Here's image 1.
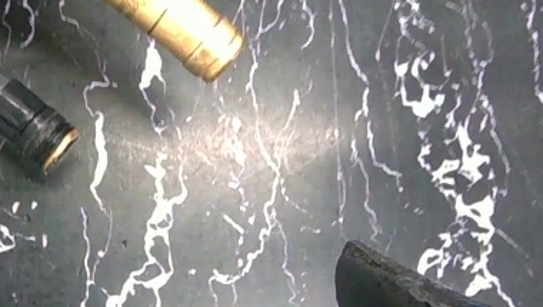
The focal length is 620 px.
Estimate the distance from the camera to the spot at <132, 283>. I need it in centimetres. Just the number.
39.1
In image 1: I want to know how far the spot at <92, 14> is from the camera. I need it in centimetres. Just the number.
40.3
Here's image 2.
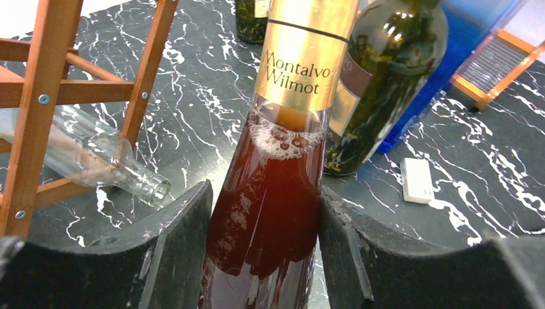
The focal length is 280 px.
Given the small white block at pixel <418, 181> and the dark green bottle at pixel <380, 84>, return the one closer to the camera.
dark green bottle
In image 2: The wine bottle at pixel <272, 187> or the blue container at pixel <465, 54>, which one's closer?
wine bottle
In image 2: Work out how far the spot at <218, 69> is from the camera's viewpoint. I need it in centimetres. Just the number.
44.3
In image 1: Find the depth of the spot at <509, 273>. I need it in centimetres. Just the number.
46.1
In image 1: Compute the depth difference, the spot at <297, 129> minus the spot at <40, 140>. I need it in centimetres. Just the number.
13.0
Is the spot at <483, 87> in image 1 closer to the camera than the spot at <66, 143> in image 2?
No.
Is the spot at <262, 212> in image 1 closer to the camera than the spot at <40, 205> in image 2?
No.
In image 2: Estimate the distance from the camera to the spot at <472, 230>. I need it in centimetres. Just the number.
33.3
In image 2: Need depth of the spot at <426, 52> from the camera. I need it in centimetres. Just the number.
19.7
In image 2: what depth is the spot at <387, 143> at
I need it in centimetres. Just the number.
36.7
